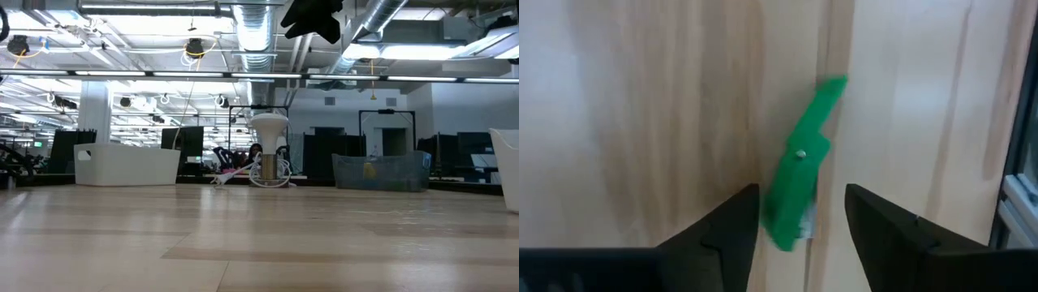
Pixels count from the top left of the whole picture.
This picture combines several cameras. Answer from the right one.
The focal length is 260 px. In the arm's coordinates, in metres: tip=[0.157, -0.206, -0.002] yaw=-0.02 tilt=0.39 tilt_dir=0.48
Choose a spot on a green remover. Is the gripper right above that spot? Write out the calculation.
Green remover: at (799, 165)
Going straight down, the gripper lands at: (804, 194)
Gap right in the image ~ -0.003 m
Gap up in the image ~ 0.013 m
Image right, in the arm's axes = (cos(yaw), sin(yaw)) = (cos(-0.02), sin(-0.02)) = (1.000, -0.020)
Image up, in the arm's axes = (-sin(yaw), cos(yaw)) = (0.020, 1.000)
Move = gap right * image right + gap up * image up = -0.003 * (1.000, -0.020) + 0.013 * (0.020, 1.000) = (-0.003, 0.013) m
Goal = tip + move = (0.157, -0.206) + (-0.003, 0.013) = (0.154, -0.193) m
Distance to move = sqrt((-0.003)**2 + 0.013**2) = 0.013 m
Lined up (within 0.02 m)? 0.013 < 0.02, so yes
